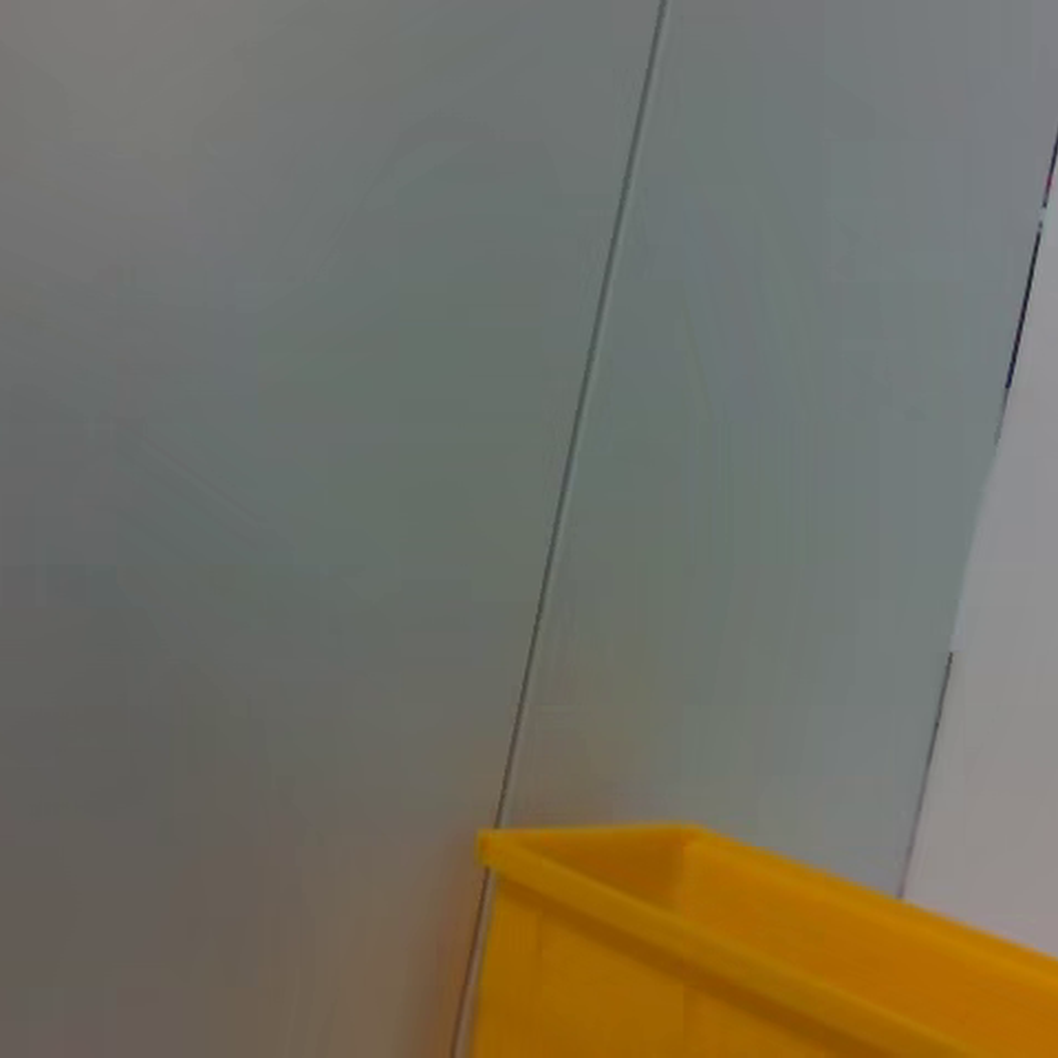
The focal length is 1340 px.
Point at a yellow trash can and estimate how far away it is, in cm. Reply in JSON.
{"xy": [730, 948], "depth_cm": 41.6}
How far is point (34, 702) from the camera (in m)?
0.377
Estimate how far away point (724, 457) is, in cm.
60.1
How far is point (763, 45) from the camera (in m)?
0.571
